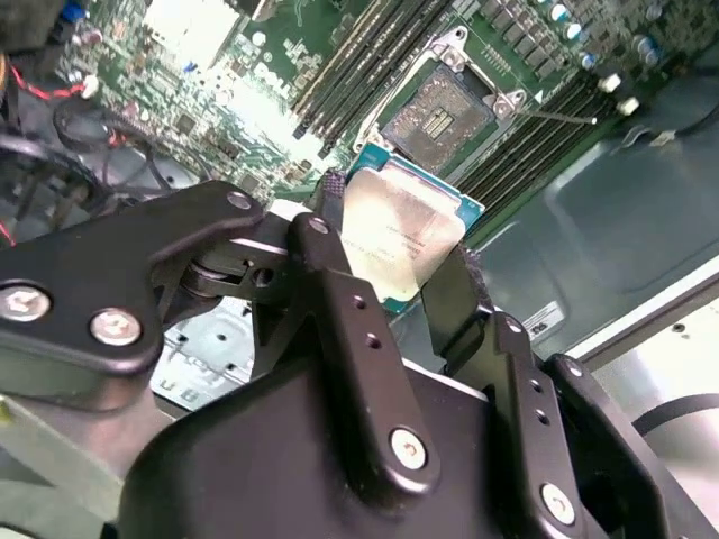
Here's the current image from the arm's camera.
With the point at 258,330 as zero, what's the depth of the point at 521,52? ~16.2 cm
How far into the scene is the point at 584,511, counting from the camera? ~7.2 cm
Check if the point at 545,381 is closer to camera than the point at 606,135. yes
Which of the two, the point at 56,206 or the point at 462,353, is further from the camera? the point at 56,206
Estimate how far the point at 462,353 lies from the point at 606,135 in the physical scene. ~24.8 cm
